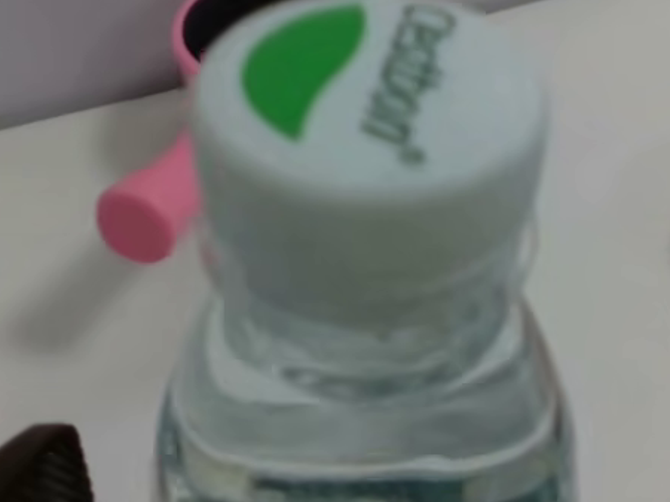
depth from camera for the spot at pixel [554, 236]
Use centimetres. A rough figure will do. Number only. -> 37
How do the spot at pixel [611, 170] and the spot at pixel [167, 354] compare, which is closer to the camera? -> spot at pixel [167, 354]
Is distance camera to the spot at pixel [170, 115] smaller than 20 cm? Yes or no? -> No.
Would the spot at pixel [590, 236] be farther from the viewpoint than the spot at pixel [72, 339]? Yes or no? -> Yes.
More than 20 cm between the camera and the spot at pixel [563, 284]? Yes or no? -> Yes.
